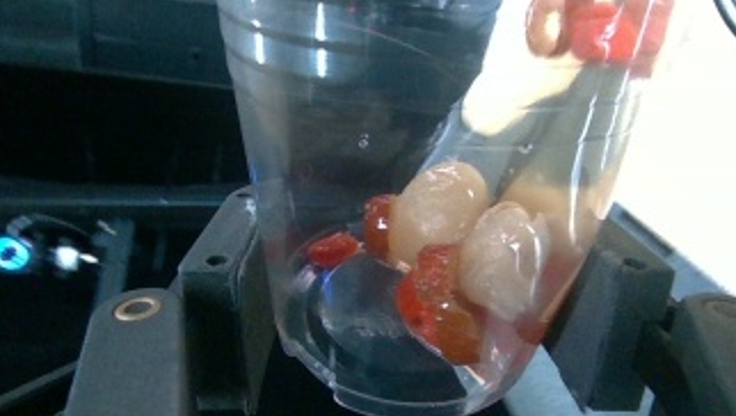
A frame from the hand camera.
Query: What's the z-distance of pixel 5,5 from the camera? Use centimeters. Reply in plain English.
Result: Maybe 184.9 centimetres.
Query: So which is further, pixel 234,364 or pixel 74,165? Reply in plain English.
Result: Probably pixel 74,165.
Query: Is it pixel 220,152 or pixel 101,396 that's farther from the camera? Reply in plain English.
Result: Pixel 220,152, by depth.
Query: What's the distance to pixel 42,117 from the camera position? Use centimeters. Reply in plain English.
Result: Somewhere near 105.6 centimetres.
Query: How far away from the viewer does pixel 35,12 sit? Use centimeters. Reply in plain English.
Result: I'd estimate 186.4 centimetres.
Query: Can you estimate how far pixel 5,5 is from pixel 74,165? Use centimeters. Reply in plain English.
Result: Looks like 121.3 centimetres.
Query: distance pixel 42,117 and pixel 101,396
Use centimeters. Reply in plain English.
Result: It comes to 122.8 centimetres.
